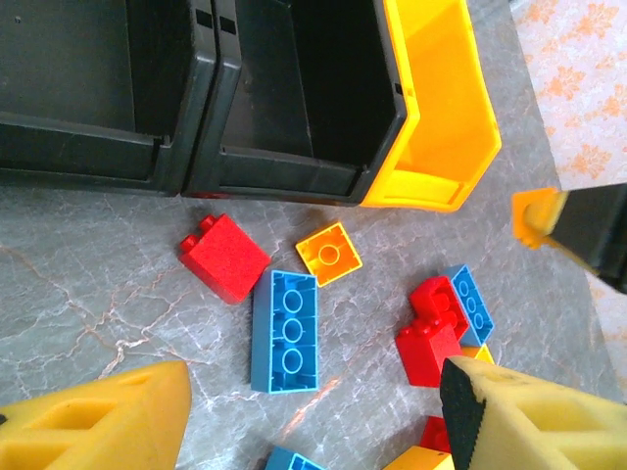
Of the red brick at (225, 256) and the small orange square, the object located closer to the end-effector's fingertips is the red brick.
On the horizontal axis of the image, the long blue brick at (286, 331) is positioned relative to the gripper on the left.
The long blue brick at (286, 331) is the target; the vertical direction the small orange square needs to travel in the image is down.
